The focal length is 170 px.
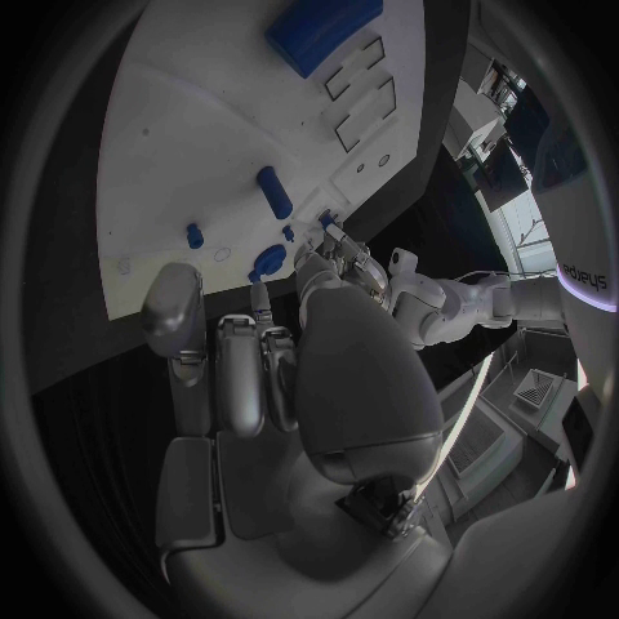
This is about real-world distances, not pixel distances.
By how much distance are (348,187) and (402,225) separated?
1181mm

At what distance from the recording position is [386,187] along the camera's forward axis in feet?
1.074

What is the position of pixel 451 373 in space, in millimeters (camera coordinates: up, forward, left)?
(-404, 1033, -1152)

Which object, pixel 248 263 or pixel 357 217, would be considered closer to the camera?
pixel 248 263

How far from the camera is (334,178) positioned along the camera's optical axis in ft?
0.675

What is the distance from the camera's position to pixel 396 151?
0.209 meters

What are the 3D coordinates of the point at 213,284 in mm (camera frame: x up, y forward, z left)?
(32, 256, 149)

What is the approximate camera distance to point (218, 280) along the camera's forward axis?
0.847 feet

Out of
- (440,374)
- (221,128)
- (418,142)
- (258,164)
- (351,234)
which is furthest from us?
(440,374)

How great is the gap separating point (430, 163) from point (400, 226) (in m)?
0.946

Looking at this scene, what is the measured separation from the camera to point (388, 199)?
0.399 meters

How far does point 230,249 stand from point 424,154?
41.8cm

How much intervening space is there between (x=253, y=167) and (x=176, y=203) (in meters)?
0.065

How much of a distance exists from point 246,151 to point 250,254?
161 mm

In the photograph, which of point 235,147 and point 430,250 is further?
point 430,250

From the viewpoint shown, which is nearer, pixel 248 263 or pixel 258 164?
pixel 258 164

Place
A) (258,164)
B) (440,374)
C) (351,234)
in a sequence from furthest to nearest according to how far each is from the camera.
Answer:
(440,374)
(351,234)
(258,164)

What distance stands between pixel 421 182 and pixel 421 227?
0.895 meters

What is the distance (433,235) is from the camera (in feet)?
3.509

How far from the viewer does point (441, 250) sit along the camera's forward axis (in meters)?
1.068

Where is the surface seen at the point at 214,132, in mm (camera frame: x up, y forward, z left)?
(89, 78, 57)

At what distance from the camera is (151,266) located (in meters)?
0.137

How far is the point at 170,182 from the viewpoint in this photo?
0.083 metres
